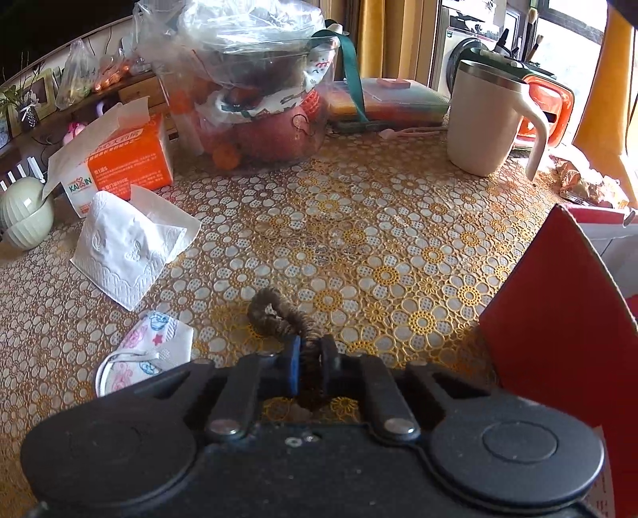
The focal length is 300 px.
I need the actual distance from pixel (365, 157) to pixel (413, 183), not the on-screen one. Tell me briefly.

I get 0.070 m.

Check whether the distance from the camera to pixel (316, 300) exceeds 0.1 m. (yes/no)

Yes.

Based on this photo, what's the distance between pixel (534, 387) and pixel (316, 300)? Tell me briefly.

Somewhere around 0.153 m.

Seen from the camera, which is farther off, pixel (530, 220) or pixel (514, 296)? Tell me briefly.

That would be pixel (530, 220).

